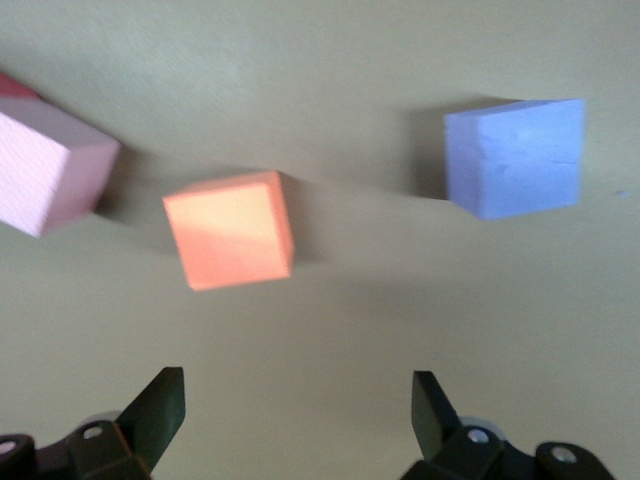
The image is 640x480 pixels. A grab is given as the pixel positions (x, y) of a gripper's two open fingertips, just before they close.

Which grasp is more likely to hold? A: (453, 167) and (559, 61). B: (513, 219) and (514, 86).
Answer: B

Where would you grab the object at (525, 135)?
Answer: [[505, 89], [505, 220]]

